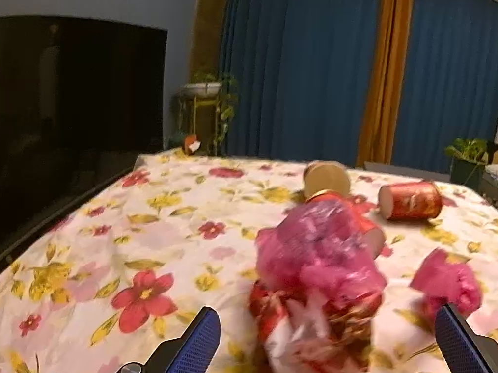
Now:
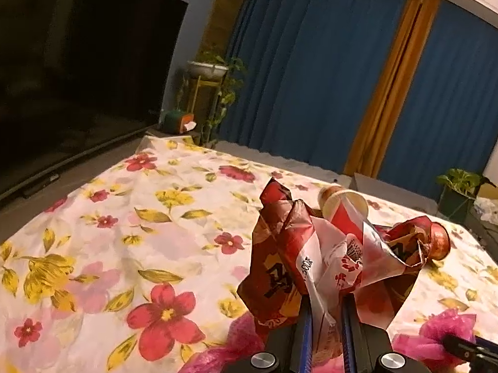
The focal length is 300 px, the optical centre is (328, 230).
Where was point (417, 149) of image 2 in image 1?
[425, 129]
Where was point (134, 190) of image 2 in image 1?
[127, 201]
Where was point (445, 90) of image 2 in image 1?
[439, 65]
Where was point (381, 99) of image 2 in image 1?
[379, 86]
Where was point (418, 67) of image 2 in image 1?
[408, 48]
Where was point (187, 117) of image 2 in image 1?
[190, 138]
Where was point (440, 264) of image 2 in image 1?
[437, 222]
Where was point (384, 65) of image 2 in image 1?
[374, 52]
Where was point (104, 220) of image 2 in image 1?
[99, 229]
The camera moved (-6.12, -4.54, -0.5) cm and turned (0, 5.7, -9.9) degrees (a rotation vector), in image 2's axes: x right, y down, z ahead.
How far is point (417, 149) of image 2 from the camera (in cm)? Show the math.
Match in image 1: (425, 129)
Lens distortion: too large to triangulate
Depth by eye ≈ 323.8 cm
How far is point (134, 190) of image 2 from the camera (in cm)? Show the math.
Match in image 1: (127, 201)
Lens distortion: too large to triangulate
Depth by eye ≈ 37.7 cm
